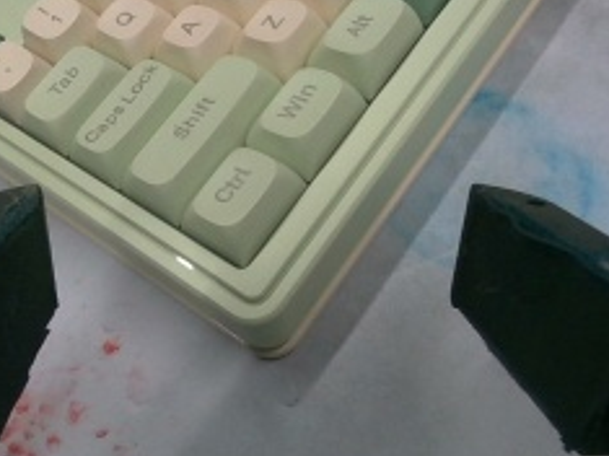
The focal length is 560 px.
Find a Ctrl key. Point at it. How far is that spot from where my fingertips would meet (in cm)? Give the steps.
Where the fingertips would meet: at (250, 232), depth ~ 10.8 cm
Ctrl key: at (242, 203), depth ~ 11.3 cm
Forward = object depth - fingertip depth = 11.3 - 10.8 = 0.5 cm
Right of the fingertips ~ -0.1 cm
Down from the fingertips ~ -0.6 cm
Distance = sqrt(forward**2 + right**2 + down**2) = sqrt(0.5**2 + (-0.1)**2 + (-0.6)**2) = 0.8 cm
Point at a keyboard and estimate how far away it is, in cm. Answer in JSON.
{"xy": [224, 89], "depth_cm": 12.6}
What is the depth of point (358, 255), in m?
0.130
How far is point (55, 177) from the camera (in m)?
0.138
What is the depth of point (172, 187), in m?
0.120
